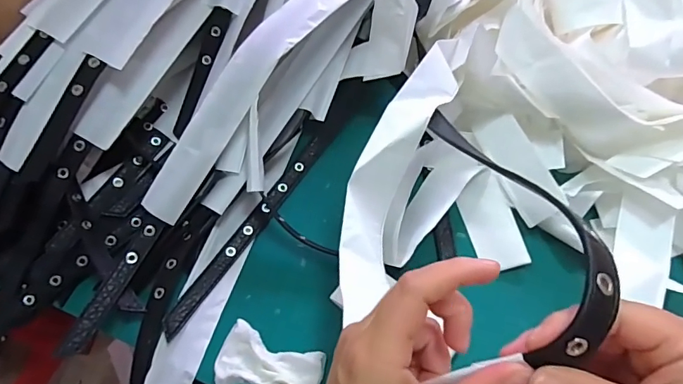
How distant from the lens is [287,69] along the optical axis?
52.6 centimetres

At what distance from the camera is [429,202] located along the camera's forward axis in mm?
465

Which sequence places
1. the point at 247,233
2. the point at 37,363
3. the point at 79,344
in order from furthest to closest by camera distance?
the point at 37,363, the point at 247,233, the point at 79,344

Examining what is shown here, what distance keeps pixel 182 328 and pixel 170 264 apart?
6.0cm

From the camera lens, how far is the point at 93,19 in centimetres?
42.3

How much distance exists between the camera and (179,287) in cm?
44.8

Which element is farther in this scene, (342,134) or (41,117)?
(342,134)

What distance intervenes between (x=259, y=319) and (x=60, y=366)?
95.3cm

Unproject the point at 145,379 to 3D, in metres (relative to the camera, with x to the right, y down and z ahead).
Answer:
(-0.181, 0.172, 0.425)

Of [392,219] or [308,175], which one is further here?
[308,175]

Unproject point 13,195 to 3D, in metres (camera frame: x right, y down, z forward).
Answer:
(-0.296, 0.003, 0.412)

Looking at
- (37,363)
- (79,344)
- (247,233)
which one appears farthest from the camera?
(37,363)

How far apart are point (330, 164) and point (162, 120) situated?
0.627ft

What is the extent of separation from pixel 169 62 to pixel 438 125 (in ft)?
0.902

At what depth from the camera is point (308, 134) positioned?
0.530 meters

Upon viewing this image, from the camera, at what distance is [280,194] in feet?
1.646

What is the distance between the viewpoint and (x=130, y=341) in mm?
445

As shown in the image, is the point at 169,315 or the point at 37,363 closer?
the point at 169,315

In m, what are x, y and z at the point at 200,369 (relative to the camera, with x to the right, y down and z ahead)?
(-0.128, 0.161, 0.421)

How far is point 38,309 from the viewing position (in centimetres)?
45.3

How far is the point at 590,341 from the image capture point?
0.200 m

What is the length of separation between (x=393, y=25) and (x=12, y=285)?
460mm

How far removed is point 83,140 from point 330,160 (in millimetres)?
246
